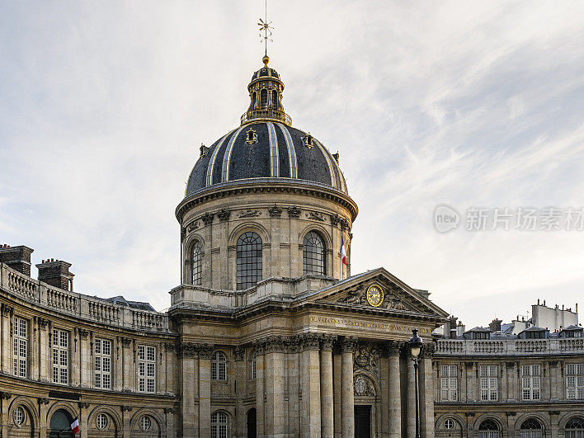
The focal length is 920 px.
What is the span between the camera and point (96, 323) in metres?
51.9

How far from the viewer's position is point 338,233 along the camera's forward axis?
65265 mm

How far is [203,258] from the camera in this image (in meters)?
64.8

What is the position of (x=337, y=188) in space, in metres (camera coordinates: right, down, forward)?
(3.28, -2.18, 66.02)

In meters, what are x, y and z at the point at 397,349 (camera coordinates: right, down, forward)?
(6.53, 8.10, 57.34)

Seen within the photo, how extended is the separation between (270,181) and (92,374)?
18.8 meters

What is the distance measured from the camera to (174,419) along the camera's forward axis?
56312 mm

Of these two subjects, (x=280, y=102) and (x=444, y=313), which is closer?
(x=444, y=313)

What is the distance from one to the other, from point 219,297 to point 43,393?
49.4 ft

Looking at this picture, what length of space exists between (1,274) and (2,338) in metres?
3.03

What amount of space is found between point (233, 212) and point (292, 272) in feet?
19.7

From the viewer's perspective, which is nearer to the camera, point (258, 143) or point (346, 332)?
point (346, 332)

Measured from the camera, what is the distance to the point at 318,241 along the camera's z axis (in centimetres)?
6470

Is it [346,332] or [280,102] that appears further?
[280,102]

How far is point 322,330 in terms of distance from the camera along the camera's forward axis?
54.6 m

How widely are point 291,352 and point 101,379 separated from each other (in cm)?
1120

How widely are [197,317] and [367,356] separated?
35.7 feet

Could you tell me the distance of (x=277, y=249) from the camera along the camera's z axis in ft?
205

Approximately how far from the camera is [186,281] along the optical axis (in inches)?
2644

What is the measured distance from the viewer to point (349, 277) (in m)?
60.6

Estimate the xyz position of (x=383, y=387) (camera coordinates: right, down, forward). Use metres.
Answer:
(5.71, 10.55, 57.84)
